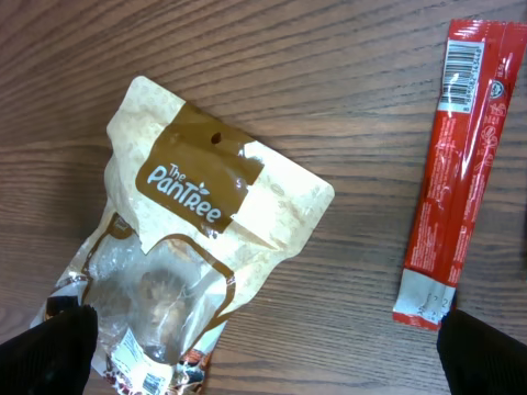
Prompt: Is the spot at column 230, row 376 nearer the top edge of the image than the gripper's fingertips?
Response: no

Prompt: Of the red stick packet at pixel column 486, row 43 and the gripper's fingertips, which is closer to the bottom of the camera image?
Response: the gripper's fingertips

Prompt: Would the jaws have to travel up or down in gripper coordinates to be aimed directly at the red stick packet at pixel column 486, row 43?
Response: up

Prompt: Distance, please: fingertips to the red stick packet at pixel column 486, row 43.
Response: 16.0 centimeters

